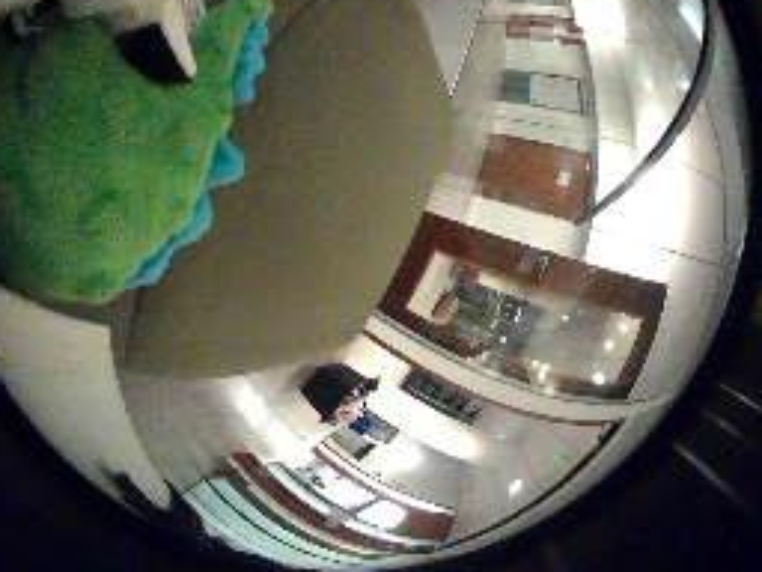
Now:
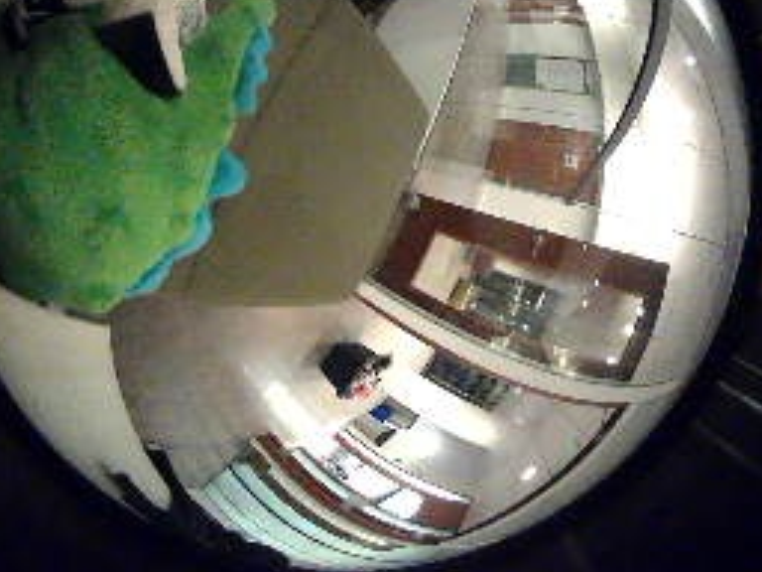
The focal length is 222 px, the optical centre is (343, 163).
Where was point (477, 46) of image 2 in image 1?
[478, 58]
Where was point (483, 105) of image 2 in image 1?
[479, 119]
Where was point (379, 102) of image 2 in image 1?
[407, 92]
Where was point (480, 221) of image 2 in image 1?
[470, 236]
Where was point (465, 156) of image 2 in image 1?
[460, 169]
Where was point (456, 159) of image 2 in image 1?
[452, 172]
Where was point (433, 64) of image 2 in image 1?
hidden
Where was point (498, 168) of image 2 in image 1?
[490, 183]
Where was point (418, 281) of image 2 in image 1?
[402, 300]
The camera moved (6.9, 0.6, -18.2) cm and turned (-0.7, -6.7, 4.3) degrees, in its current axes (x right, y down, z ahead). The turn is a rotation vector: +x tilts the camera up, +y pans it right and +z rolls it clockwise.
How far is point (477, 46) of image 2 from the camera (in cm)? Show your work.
Match in image 1: (478, 58)
Lens distortion: too large to triangulate
Depth by eye: about 206.8 cm
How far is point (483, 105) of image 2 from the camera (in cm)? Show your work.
Match in image 1: (479, 119)
Lens distortion: too large to triangulate
Depth by eye: about 173.8 cm
